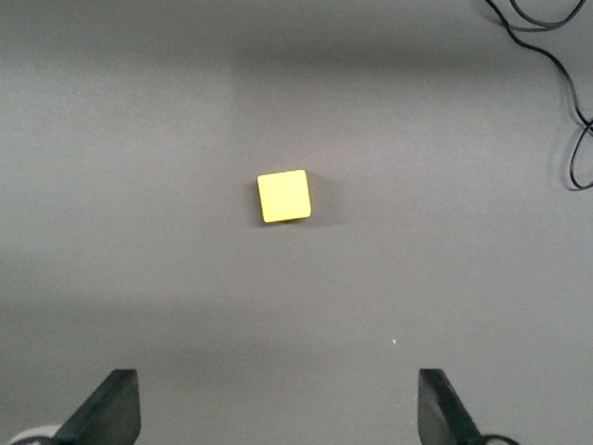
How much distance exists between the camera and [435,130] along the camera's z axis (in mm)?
539

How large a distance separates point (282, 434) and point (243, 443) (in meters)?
0.049

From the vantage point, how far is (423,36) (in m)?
0.531

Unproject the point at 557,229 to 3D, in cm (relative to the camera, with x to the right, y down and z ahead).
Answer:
(30.1, 0.8, 54.3)

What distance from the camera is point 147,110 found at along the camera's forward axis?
549mm

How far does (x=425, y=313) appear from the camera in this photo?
1.829 feet

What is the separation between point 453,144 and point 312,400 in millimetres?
342

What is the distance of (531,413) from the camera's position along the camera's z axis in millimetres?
563

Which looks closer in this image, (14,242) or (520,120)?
(520,120)

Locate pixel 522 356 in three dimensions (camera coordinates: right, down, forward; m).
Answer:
(0.265, 0.158, 0.558)

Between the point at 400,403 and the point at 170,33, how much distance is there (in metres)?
0.508

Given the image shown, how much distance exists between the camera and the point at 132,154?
1.819ft

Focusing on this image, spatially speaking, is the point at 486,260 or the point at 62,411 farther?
the point at 62,411

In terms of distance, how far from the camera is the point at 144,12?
540 millimetres

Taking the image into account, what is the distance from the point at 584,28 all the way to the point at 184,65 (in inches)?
17.81

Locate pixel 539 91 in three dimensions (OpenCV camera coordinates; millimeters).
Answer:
(274, -147, 531)

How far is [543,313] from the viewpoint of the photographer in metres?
0.552

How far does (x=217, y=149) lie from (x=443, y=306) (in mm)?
319

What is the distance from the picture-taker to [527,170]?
539 mm

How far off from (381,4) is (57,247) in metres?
0.470
